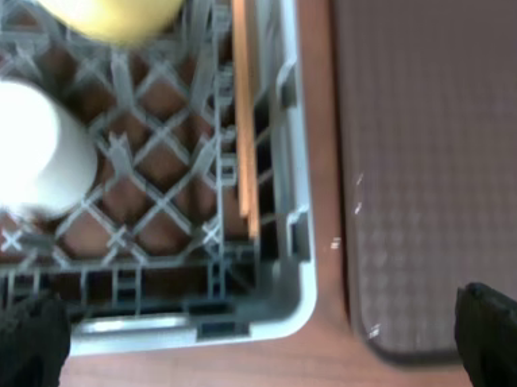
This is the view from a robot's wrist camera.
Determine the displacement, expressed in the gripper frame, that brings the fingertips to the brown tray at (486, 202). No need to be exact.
21 centimeters to the right, 15 centimeters down and 27 centimeters forward.
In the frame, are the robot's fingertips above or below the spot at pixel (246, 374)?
Above.
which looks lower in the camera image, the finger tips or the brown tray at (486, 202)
The finger tips.
